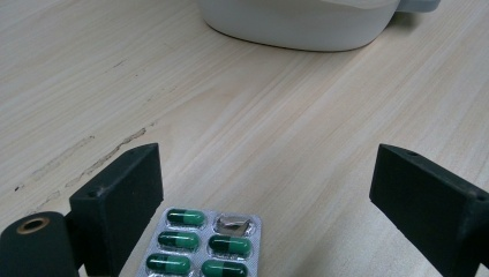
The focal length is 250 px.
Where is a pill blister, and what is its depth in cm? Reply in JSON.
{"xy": [204, 245], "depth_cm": 12.6}
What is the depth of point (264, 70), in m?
0.204
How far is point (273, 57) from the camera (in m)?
0.212
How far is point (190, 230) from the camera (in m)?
0.132
